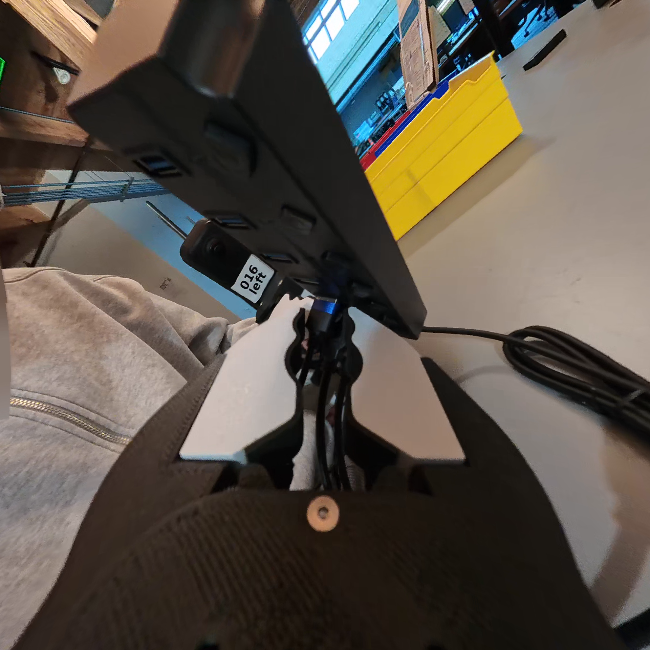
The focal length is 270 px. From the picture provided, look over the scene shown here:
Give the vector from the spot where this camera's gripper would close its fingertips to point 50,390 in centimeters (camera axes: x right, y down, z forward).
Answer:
(-22.9, 6.1, 8.2)

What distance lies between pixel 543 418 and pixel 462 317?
10.5cm

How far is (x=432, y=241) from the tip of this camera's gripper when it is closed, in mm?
281

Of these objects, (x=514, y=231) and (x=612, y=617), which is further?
(x=514, y=231)

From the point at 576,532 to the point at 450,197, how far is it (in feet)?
1.389

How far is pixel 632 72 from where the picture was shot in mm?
273

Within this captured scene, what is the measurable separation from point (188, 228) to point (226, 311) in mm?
1678

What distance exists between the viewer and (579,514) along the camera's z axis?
0.106 metres

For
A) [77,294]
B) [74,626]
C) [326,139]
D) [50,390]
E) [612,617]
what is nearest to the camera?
[74,626]

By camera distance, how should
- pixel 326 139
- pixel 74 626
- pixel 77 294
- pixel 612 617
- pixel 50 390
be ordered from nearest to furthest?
pixel 74 626 → pixel 326 139 → pixel 612 617 → pixel 50 390 → pixel 77 294

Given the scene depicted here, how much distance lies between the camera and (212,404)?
0.251 ft

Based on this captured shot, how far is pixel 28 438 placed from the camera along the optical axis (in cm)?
20.0

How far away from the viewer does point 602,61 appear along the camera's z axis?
33.4 cm

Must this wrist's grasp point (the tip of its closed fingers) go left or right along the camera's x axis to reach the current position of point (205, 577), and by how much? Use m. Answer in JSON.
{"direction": "left", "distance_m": 0.018}

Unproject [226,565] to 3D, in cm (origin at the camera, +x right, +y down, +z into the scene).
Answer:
(-1.6, 3.9, 4.4)

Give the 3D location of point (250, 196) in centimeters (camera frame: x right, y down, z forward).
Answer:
(-1.8, -3.1, 6.5)

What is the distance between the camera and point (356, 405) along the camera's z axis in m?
0.077

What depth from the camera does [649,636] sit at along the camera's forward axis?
0.262 ft

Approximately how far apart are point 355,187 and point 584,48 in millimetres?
627

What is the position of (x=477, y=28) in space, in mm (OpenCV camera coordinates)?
(1601, -3109, 2857)

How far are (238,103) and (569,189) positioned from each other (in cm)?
30.0

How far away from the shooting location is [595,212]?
19.5 cm

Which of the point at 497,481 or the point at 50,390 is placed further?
the point at 50,390

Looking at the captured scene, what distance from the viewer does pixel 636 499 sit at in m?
0.098

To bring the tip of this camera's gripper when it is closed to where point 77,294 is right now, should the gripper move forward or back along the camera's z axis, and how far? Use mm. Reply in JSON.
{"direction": "forward", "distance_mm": 159}

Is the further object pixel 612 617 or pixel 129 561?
pixel 612 617

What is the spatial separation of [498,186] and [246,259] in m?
0.308
